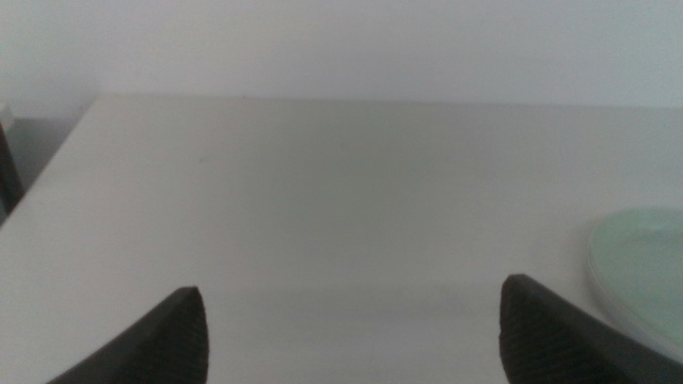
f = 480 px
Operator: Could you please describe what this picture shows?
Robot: A mostly bare, pale tabletop against a light wall, with a pale green round dish partly in view at the right and two dark gripper fingers at the bottom.
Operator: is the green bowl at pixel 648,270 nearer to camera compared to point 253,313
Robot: No.
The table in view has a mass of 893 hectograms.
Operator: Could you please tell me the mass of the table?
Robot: The table has a mass of 893 hectograms.
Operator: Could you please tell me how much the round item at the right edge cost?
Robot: Sorry, the photo can't show that.
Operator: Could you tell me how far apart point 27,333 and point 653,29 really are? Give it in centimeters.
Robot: In the real scene, point 27,333 and point 653,29 are separated by 74.4 centimetres, point to point.
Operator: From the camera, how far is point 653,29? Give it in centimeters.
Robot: The distance from the camera to point 653,29 is 62.6 centimetres.
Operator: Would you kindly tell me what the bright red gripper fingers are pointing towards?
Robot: The gripper fingers are actually dark, not red.
